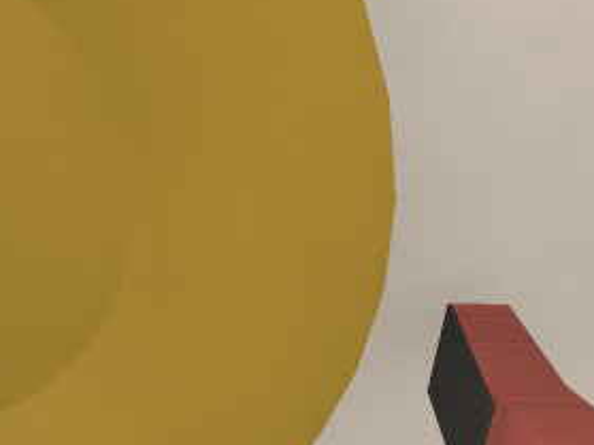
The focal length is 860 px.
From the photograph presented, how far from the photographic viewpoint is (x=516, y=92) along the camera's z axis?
0.379ft

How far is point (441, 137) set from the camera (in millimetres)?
117

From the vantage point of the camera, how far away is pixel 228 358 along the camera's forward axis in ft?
0.382

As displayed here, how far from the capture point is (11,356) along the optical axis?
0.122m

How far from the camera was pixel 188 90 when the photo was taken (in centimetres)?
10.0

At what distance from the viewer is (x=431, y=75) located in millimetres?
113
